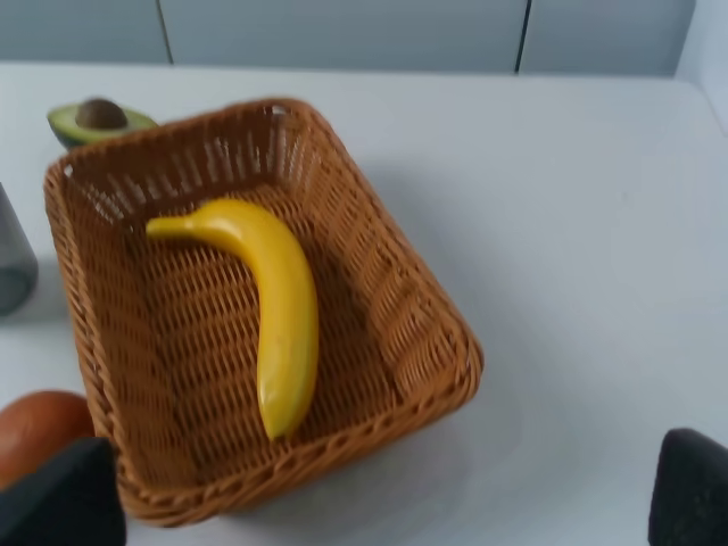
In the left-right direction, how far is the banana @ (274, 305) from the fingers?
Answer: left by 5.7 cm
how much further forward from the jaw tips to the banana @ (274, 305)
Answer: ~28.0 cm
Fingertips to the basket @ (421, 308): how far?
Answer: ~28.9 cm
